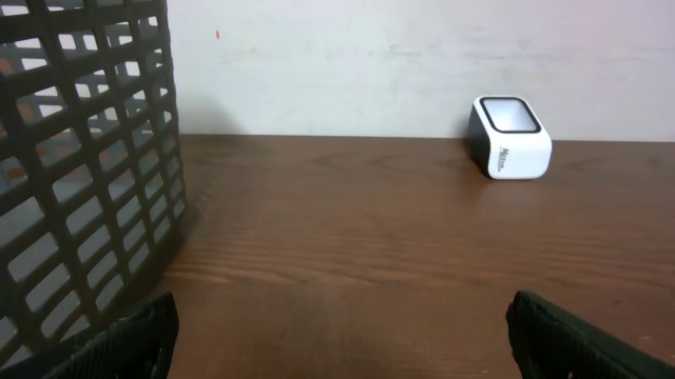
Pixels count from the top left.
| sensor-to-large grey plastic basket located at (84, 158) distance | 19.5 centimeters |
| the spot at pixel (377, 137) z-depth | 60.7 centimeters |
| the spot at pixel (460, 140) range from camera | 60.9 centimeters |
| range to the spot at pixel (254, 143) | 57.5 centimeters |
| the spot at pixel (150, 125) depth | 26.0 centimeters |
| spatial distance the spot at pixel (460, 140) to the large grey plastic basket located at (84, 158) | 55.4 centimeters |
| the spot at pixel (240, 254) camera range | 34.6 centimeters |
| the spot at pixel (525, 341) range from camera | 8.4 centimeters |
